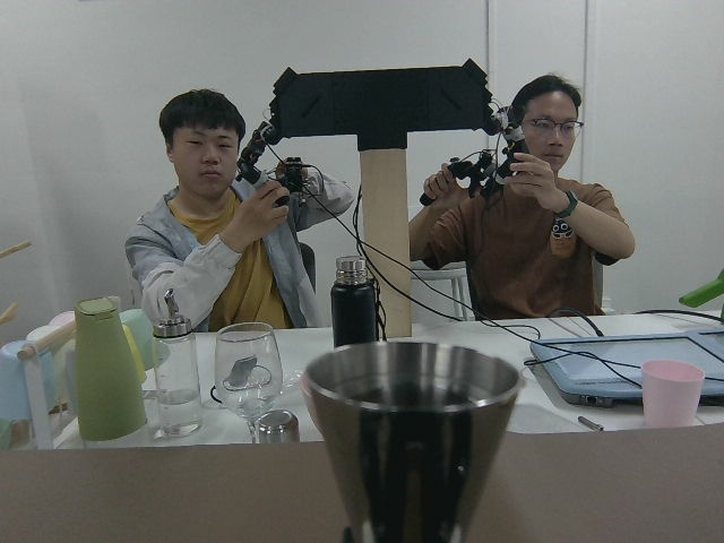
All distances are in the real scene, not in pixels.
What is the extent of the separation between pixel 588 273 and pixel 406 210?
2.216 feet

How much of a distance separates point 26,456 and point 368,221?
0.721 meters

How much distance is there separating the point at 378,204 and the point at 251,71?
4.852ft

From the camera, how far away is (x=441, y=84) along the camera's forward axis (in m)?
1.020

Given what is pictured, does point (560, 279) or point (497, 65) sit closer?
point (560, 279)

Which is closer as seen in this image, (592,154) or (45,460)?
(45,460)

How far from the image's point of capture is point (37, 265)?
237.8cm

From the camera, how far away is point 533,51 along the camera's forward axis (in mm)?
2259

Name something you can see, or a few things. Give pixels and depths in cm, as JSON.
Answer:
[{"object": "jigger", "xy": [413, 436], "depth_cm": 12.8}]

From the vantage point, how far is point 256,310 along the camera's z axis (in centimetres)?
142.9

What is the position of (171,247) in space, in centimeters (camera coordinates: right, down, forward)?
(-49.0, -7.0, 134.9)

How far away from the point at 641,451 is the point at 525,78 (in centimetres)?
211.3

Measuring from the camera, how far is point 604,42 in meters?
2.260

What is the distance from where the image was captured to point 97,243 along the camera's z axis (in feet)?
7.807

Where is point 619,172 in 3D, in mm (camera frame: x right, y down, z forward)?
(1164, -463, 2384)

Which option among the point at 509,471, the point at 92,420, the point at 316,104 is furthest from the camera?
the point at 316,104

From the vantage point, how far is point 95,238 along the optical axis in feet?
7.786

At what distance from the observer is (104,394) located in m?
0.569
